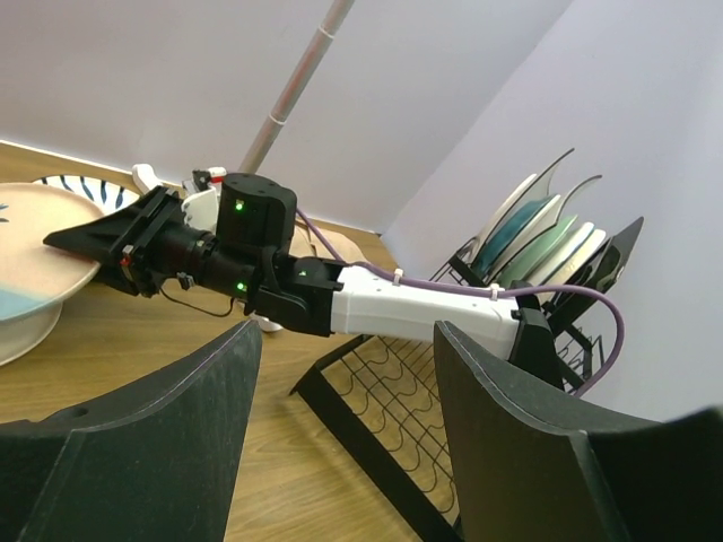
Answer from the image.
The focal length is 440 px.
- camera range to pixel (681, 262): 79.1 centimetres
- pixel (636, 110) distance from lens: 84.9 centimetres
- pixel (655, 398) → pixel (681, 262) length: 25.2 centimetres
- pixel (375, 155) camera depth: 100.0 centimetres
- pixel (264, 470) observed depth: 50.3 centimetres
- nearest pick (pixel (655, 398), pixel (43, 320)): Pixel (43, 320)
